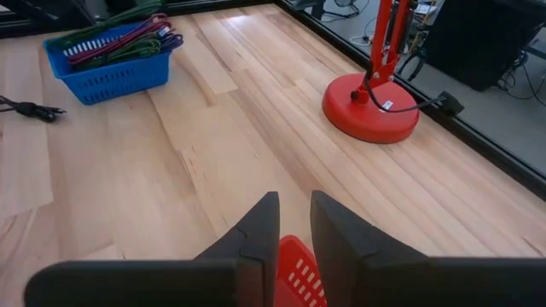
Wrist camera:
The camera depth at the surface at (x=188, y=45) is 539 mm.
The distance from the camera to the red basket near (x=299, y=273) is 234 mm.
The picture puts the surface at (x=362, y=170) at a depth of 365 mm.
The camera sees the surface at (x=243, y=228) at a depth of 72 mm.
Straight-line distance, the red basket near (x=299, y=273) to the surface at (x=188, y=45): 476 mm.
